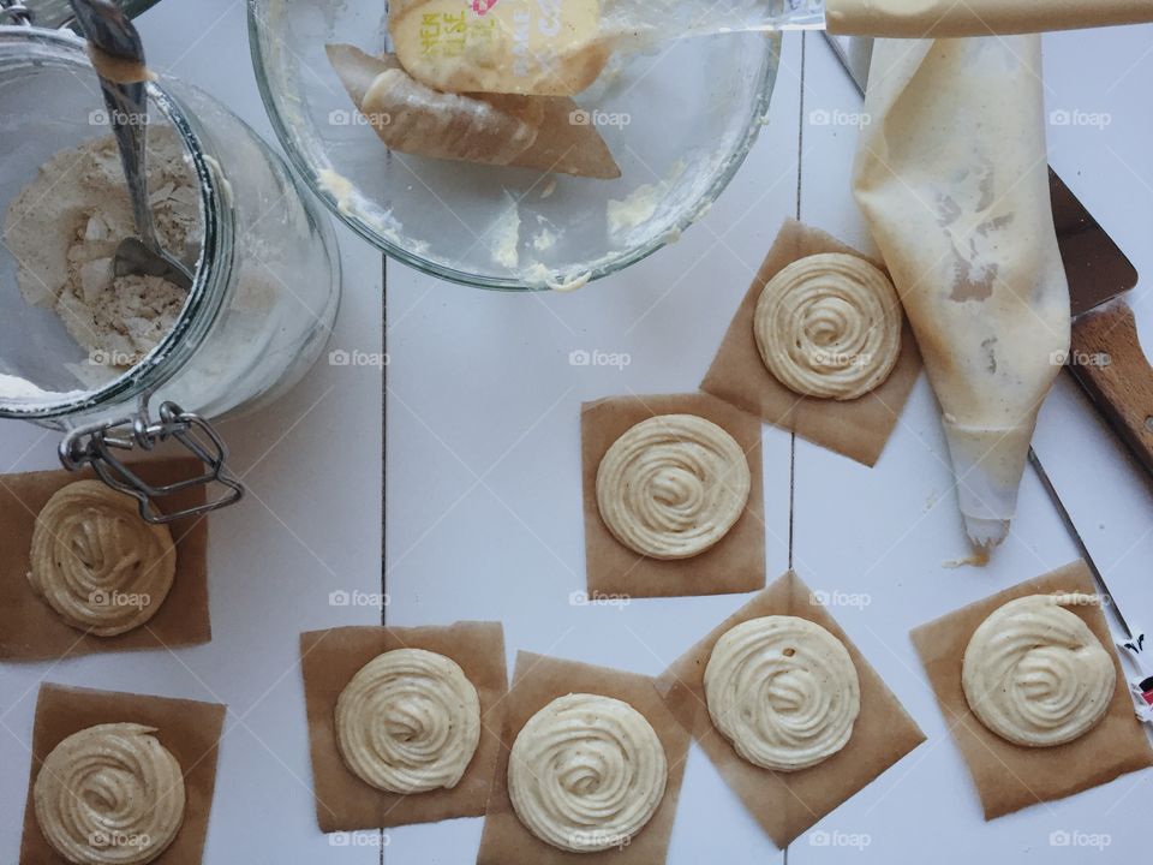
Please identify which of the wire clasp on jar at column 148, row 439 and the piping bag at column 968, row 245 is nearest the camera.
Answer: The wire clasp on jar
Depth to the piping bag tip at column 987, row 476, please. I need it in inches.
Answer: 28.4in
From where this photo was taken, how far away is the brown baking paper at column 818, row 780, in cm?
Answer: 72.9cm
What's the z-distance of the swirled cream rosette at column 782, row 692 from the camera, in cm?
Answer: 72.3cm
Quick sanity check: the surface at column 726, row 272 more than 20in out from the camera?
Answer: Yep
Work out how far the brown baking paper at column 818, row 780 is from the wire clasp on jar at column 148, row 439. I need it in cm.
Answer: 32.2cm
